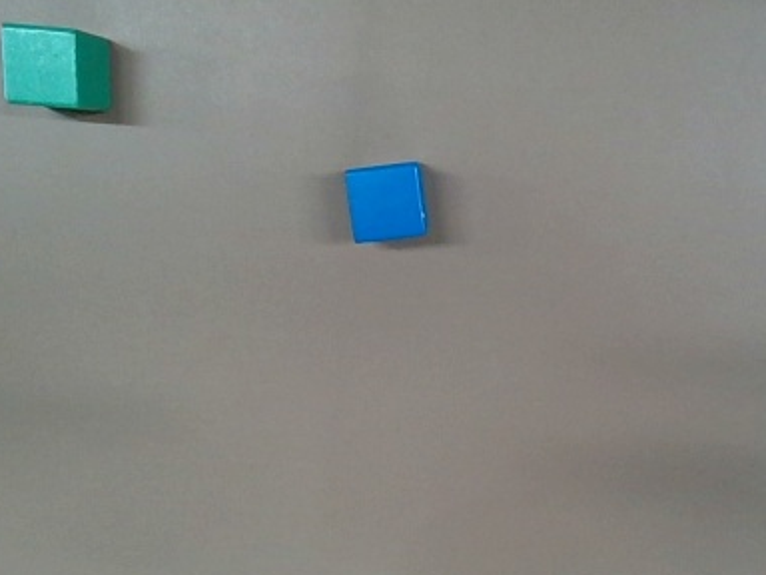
In image coordinates, is the blue block at x=387, y=202 located right or left of the green block at x=56, y=68?
=> right
Considering only width, is the blue block at x=387, y=202 too wide to pass between fingers opened to 2 cm?
=> Yes
To bring the green block at x=56, y=68 over to the blue block at x=387, y=202, does the robot need to move it down or up in the image?
=> down
